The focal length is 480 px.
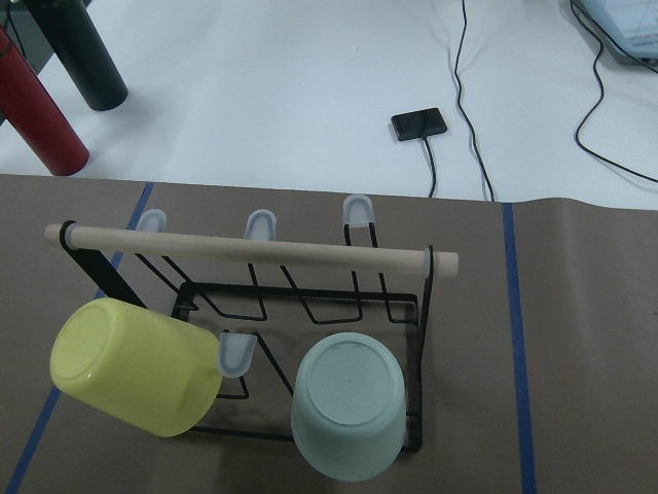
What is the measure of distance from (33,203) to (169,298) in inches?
9.16

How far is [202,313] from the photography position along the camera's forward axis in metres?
0.459

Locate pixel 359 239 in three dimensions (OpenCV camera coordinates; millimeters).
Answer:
(31, -10, 493)

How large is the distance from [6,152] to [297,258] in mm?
704

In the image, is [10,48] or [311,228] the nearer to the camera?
[311,228]

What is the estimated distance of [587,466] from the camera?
1.180 ft

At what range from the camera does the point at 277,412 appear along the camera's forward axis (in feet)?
1.311

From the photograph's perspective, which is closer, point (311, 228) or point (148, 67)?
point (311, 228)

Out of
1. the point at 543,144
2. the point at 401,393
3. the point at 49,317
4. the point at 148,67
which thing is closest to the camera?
the point at 401,393

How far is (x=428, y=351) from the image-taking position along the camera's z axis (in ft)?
1.378

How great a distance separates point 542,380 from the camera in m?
0.398

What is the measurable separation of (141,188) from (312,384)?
39.8 centimetres

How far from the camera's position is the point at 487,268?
46.0cm

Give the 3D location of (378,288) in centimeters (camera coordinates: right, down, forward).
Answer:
(4.8, 3.8, 45.8)

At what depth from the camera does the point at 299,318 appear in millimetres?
446

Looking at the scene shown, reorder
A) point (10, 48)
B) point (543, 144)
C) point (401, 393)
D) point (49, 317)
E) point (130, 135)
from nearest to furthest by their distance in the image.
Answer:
point (401, 393) < point (49, 317) < point (10, 48) < point (543, 144) < point (130, 135)

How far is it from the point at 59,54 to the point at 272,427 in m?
0.665

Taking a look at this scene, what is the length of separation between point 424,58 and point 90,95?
0.559 metres

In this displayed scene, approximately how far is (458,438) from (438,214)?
0.732 feet

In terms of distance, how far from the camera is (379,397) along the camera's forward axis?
24.9 cm

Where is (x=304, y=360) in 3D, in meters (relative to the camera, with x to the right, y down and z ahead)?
(-0.013, 0.062, 0.266)

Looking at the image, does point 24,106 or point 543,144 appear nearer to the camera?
point 24,106

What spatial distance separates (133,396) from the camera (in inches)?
10.89
